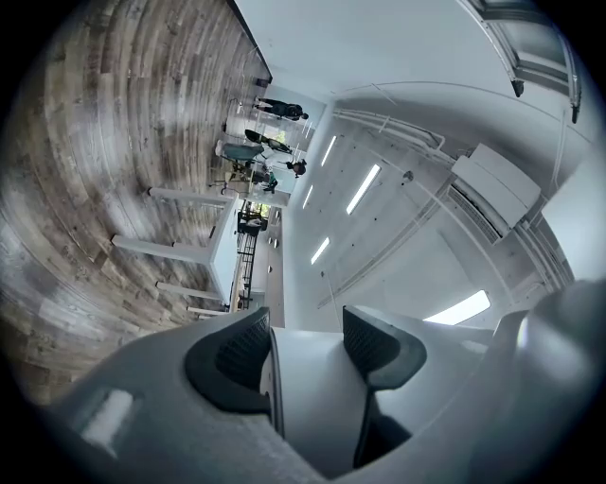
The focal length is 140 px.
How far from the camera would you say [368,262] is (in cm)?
293.3

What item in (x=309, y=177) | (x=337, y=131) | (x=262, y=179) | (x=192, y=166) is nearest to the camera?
(x=192, y=166)

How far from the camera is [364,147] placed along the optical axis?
13.111ft

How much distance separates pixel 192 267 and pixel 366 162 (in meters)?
4.913

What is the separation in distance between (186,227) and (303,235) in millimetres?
5213

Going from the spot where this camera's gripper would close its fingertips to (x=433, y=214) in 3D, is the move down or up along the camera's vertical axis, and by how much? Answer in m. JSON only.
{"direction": "up", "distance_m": 0.451}

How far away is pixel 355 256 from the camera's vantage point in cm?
370.1

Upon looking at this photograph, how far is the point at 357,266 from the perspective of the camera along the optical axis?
3.545 metres

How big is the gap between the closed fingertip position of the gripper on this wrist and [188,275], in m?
2.379

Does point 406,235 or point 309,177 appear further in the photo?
point 309,177

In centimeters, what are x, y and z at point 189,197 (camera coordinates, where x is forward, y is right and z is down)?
(84.1, -81.7, -30.7)

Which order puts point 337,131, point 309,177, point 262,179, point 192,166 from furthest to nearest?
point 309,177 → point 337,131 → point 262,179 → point 192,166

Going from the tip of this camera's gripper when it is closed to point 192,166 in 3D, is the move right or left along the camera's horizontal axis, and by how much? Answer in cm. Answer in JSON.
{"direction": "left", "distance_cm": 131.8}

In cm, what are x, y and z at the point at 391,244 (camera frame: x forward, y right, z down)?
(244.9, 163.4, 8.3)

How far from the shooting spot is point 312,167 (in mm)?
5798

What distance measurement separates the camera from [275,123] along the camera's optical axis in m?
4.407

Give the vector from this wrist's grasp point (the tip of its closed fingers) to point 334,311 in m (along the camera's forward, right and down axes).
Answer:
(3.717, 0.863, 2.014)

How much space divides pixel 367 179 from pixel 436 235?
1544 mm

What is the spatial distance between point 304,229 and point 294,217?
82.9 centimetres

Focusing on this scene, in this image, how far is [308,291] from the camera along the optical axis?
495.2 cm

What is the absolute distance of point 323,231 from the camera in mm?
5898

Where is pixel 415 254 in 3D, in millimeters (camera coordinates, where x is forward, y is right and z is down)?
(2022, 1832, 246)

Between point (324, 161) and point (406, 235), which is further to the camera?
point (324, 161)

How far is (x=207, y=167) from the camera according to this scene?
176.0 cm

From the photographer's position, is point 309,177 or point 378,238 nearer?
point 378,238

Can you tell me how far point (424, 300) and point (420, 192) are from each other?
6.093ft

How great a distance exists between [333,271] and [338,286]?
732 millimetres
